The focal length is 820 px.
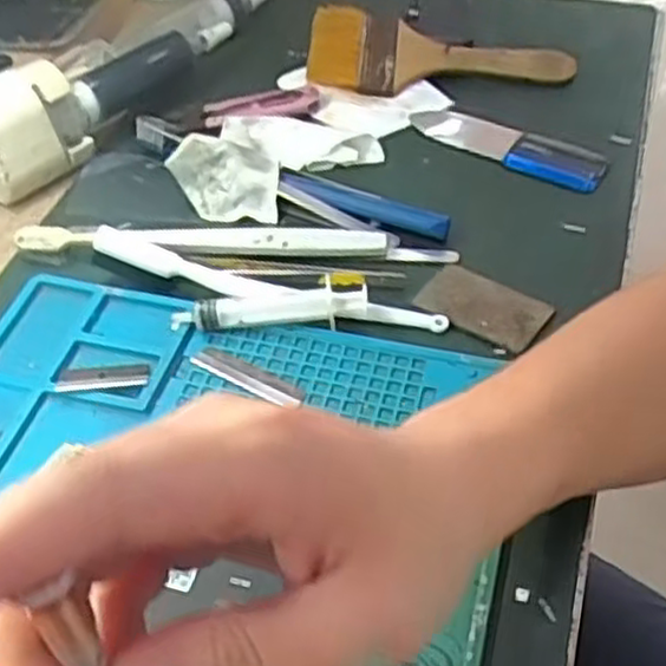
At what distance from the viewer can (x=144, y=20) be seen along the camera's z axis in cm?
62.1

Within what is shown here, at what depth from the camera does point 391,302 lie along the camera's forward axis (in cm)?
40.0

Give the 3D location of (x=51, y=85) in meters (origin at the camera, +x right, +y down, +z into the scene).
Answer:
(-0.147, -0.125, 0.468)

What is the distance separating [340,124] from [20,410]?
0.841 feet

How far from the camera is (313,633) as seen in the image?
0.173 m

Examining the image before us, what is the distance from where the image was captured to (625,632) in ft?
1.692

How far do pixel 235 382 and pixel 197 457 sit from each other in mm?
213

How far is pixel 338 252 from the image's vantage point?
0.427 meters

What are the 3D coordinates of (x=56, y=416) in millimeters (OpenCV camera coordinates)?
(-120, 38, 358)

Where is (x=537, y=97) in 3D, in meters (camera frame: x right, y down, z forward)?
(0.126, -0.139, 0.533)

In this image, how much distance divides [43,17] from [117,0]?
0.055 meters

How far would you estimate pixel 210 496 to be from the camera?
15.9cm

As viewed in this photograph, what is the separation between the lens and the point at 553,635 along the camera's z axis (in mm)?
279

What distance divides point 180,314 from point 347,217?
108 mm

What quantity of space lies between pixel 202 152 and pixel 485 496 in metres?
0.293

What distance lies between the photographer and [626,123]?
0.498 meters

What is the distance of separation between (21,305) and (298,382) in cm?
14.3

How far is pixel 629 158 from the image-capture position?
0.478m
